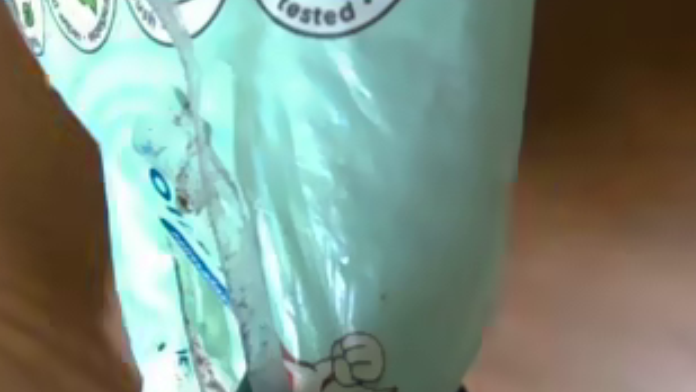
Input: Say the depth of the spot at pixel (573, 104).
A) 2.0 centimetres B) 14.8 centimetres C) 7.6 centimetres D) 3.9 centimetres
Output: B) 14.8 centimetres
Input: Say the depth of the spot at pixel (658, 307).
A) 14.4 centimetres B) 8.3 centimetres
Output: A) 14.4 centimetres
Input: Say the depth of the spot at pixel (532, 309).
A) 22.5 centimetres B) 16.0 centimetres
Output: B) 16.0 centimetres
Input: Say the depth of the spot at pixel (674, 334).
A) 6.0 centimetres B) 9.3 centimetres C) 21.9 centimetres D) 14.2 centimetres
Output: D) 14.2 centimetres
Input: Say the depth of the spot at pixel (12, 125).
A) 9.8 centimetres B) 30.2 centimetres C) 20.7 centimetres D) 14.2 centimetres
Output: B) 30.2 centimetres
